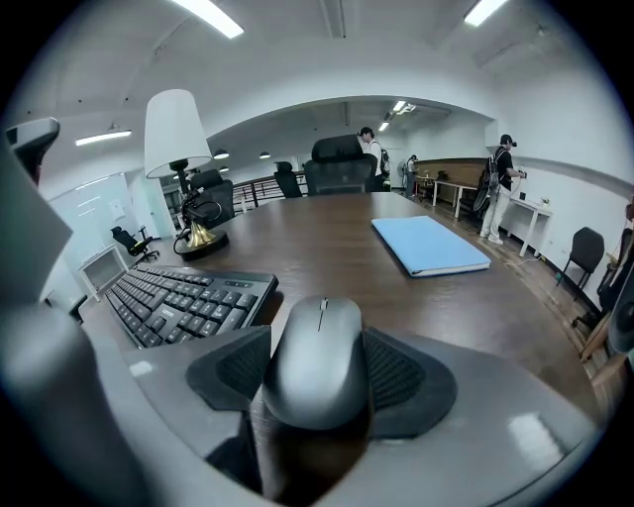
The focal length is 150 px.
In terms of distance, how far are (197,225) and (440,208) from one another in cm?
552.6

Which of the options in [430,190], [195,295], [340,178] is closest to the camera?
[195,295]

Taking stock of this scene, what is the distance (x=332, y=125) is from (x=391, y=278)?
6.578 meters

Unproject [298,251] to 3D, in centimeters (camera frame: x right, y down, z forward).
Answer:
(-3.4, -0.4, 27.6)

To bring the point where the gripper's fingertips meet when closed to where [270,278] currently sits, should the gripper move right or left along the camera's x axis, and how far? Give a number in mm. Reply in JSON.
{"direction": "left", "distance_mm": 48}

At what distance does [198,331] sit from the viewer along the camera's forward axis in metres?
0.107

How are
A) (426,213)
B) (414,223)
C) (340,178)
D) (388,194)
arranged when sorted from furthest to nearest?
(340,178) → (388,194) → (426,213) → (414,223)

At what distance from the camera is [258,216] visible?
619mm

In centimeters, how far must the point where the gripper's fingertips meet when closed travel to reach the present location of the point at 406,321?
9.2

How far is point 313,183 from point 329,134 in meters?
5.479

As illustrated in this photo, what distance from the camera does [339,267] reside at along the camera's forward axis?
212 mm

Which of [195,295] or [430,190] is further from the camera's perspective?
[430,190]

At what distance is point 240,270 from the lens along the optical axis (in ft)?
0.774

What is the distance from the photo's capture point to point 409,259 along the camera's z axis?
192 millimetres

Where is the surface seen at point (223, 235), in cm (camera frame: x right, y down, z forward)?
(-24.4, -4.7, 35.3)

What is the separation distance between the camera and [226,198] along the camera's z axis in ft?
4.673

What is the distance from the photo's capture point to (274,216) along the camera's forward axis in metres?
0.572

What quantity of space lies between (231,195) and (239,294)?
5.556ft

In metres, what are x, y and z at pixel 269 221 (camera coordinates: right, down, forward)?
(-0.166, -0.113, 0.510)

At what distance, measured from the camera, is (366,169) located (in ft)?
3.052

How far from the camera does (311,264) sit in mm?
229

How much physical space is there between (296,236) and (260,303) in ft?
0.734

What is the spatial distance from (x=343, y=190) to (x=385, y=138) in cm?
666.9

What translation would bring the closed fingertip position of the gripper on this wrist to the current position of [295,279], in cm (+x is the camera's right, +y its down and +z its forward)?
(-2.2, -1.7, 9.3)

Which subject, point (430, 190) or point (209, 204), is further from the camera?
point (430, 190)

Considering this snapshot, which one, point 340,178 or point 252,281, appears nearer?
point 252,281
